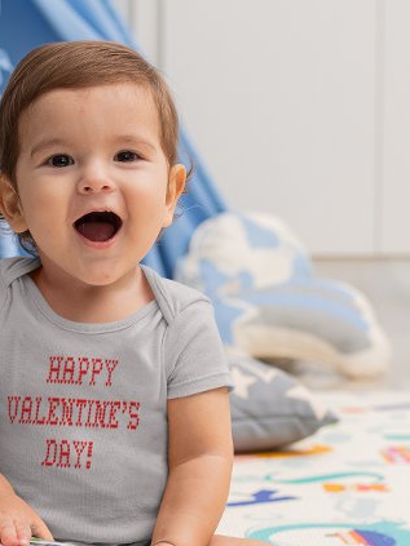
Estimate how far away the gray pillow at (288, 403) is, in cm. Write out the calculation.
Opposite edges: (231, 418), (337, 419)
Real size ≈ 11.1 cm
Apparent size = √((337 - 231)² + (419 - 418)²) = 106 px
Focal length ≈ 1730 px
Depth = focal length × real size / apparent size = 1730 × 11.1 / 106 = 181.2 cm
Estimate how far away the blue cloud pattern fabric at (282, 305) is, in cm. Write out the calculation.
Opposite edges: (202, 222), (374, 377)
Real size ≈ 37.4 cm
Apparent size = √((374 - 202)² + (377 - 222)²) = 232 px
Depth = focal length × real size / apparent size = 1730 × 37.4 / 232 = 278.9 cm
